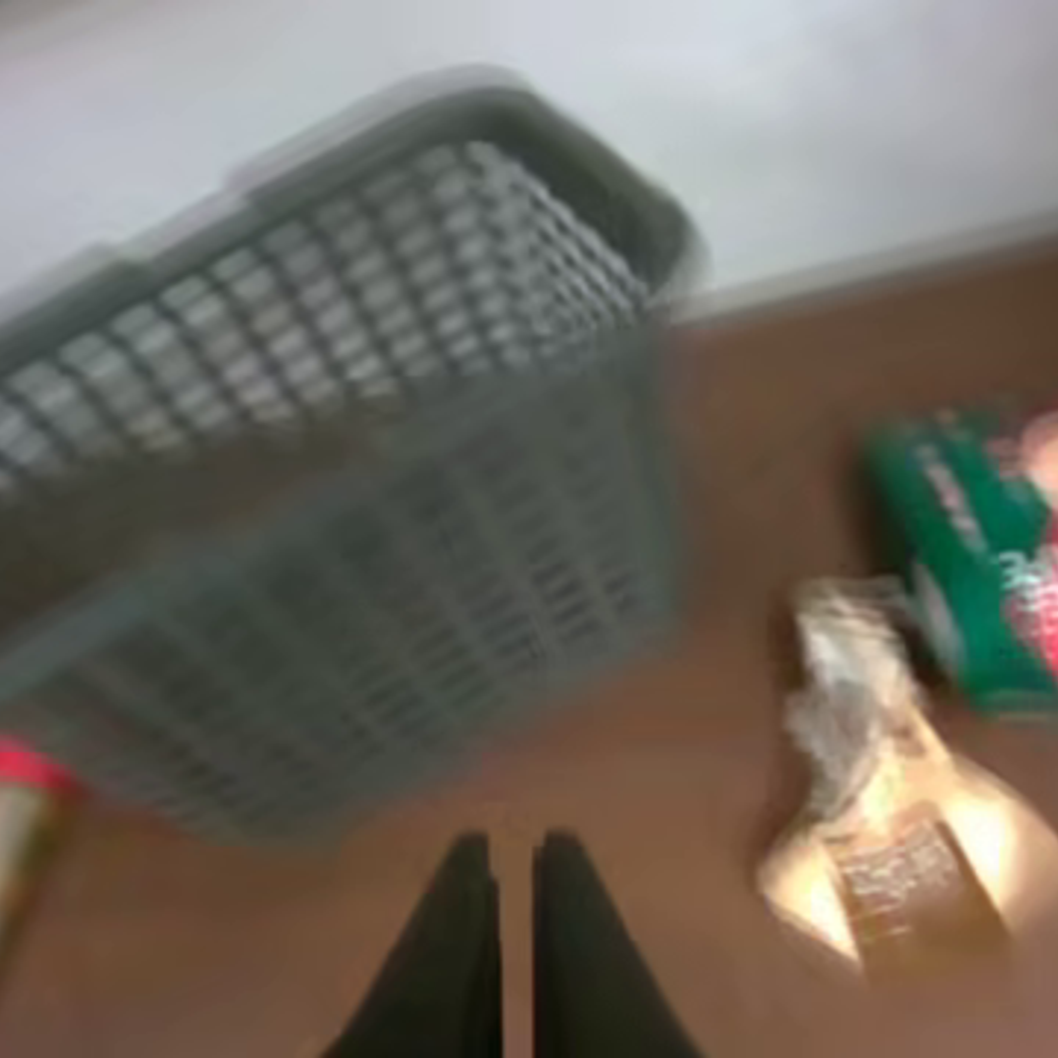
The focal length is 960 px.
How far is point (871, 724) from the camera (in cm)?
50.0
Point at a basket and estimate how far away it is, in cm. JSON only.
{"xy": [265, 533], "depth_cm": 39.2}
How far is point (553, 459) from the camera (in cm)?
45.5
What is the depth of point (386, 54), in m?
0.668
